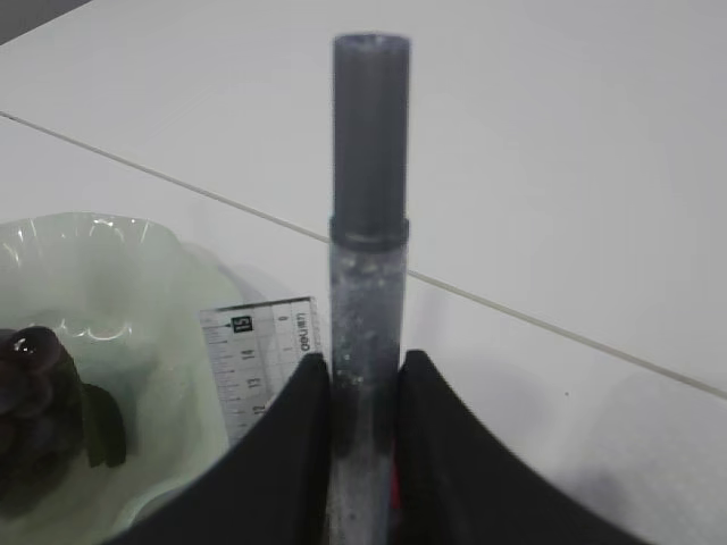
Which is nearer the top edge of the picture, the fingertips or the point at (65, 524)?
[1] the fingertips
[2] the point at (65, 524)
[1]
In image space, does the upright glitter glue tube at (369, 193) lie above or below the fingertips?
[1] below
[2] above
[2]
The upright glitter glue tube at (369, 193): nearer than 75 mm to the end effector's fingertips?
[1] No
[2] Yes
[2]
